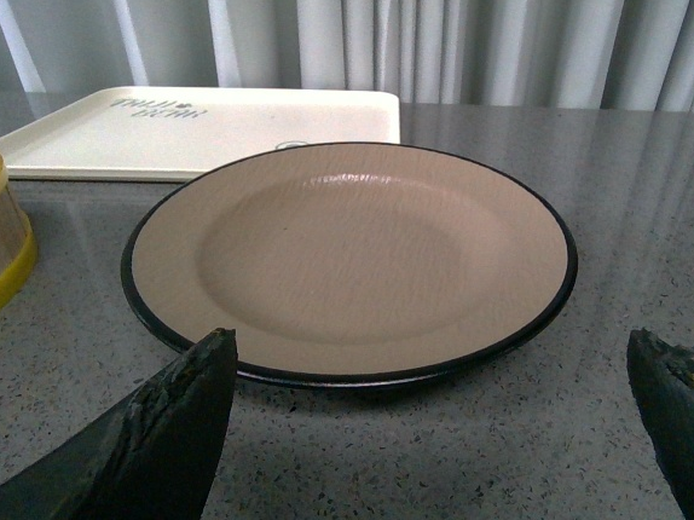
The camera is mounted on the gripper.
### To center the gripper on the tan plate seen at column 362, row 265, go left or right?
Left

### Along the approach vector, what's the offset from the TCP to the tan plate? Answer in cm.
14.9 cm

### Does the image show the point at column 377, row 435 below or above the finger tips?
Below

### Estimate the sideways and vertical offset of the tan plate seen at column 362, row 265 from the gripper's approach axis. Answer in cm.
2.0 cm left, then 7.9 cm down

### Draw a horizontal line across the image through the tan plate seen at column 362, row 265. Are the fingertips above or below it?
Below

